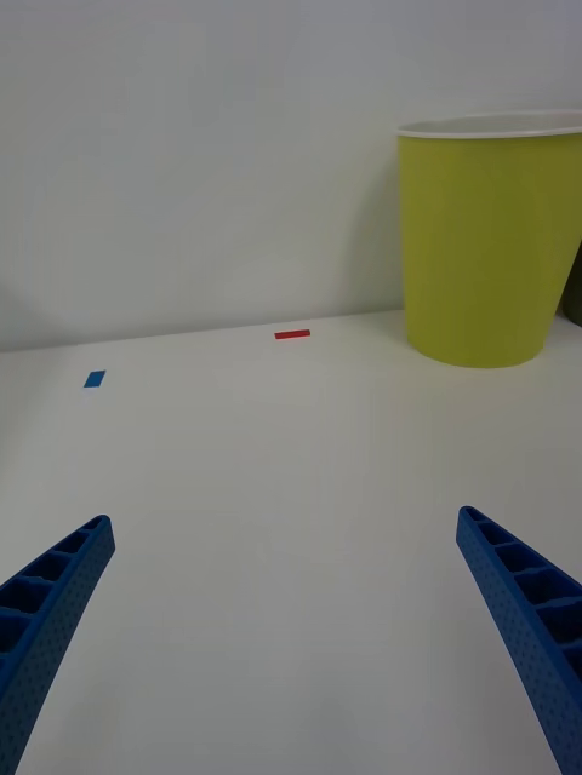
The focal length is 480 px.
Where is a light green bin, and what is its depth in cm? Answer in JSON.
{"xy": [491, 244], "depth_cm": 42.6}
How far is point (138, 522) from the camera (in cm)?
35.9
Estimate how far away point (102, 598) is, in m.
0.302
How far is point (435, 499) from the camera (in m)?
0.357
